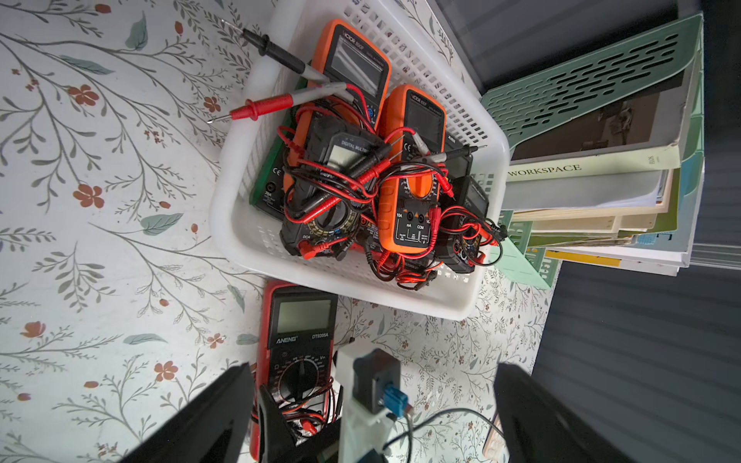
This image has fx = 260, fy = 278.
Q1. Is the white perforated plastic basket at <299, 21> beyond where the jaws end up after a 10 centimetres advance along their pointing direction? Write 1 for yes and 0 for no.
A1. 1

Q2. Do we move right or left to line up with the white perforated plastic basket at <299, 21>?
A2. left

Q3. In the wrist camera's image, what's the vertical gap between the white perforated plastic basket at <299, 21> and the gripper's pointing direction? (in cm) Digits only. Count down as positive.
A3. -13.5

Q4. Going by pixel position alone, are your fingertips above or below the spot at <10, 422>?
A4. above

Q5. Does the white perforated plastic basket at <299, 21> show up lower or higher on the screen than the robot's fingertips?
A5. higher

